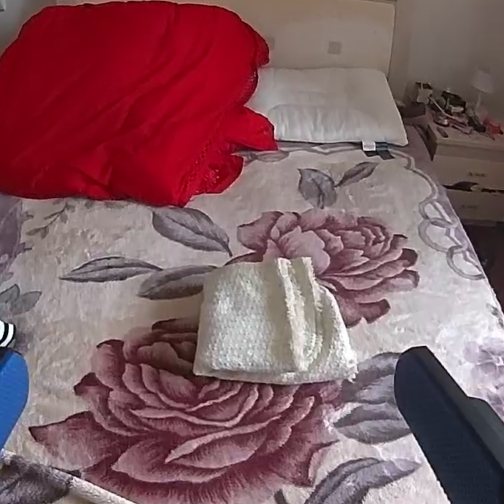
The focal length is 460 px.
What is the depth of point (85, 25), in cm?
133.8
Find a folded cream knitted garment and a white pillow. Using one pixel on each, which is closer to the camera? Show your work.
Folded cream knitted garment: at (274, 324), depth ≈ 74.4 cm
White pillow: at (329, 103), depth ≈ 145.7 cm
Depths: 74.4 < 145.7
Closer to the camera: folded cream knitted garment
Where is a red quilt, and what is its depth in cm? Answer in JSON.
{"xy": [116, 103], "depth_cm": 120.1}
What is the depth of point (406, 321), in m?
0.882
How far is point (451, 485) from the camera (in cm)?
8.1
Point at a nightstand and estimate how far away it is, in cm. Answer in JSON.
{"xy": [477, 159], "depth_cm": 152.4}
